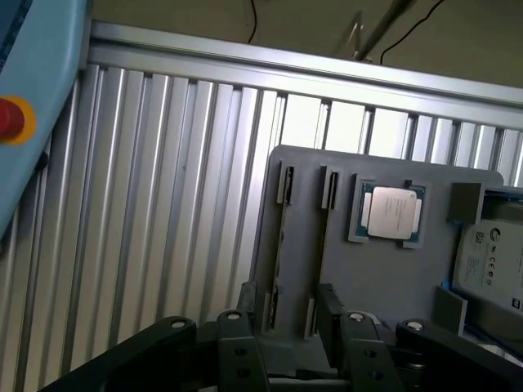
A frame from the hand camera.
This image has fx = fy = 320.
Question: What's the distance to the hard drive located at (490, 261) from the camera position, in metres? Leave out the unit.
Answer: 0.24

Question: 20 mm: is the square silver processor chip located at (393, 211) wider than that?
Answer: Yes

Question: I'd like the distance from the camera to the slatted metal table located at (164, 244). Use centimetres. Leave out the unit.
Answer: 29

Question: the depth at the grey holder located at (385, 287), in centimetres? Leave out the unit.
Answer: 28

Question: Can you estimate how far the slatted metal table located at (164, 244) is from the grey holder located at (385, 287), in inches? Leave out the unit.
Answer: 8

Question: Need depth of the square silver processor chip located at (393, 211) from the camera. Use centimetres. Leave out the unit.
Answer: 27

